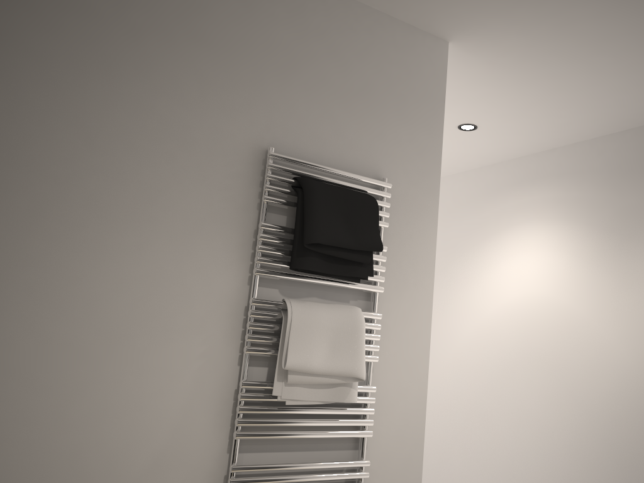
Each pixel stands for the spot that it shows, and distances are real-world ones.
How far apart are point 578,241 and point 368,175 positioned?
1.66m

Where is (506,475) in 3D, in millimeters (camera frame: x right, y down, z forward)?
(1046, 1432, 3159)

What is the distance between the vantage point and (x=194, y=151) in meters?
1.63

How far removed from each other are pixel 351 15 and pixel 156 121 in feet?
2.73

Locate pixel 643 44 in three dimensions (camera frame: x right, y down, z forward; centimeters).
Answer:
(121, -67, 210)

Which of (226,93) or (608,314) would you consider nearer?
(226,93)

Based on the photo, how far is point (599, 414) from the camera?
2.76m

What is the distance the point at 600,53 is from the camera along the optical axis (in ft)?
7.18

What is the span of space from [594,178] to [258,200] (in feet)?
6.96

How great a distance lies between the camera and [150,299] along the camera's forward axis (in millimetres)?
1521

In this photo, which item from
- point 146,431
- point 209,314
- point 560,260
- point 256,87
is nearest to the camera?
point 146,431

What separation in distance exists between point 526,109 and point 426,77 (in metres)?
0.89

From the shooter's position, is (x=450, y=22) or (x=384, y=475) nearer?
(x=384, y=475)

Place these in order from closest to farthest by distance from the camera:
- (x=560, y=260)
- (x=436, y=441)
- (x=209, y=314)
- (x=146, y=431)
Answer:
(x=146, y=431) < (x=209, y=314) < (x=560, y=260) < (x=436, y=441)

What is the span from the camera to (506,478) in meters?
3.16

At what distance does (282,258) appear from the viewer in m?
1.74

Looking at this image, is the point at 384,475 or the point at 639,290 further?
the point at 639,290

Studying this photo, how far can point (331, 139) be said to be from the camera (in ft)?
6.17

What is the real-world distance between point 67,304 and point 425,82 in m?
1.47

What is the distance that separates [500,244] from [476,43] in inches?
64.0

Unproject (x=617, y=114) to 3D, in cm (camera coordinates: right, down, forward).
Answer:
(145, -53, 273)

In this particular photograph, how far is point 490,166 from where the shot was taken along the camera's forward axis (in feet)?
12.1

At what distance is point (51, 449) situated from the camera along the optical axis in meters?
1.36
